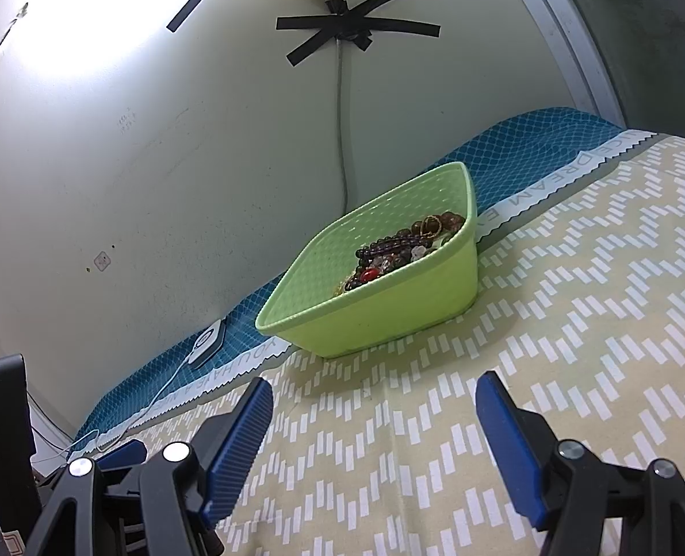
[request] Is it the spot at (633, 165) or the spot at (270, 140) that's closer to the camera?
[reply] It looks like the spot at (633, 165) is nearer.
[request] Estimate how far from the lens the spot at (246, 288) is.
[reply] I'd say 51.3 centimeters.
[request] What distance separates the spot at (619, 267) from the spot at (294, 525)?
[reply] Close to 22.2 centimeters.
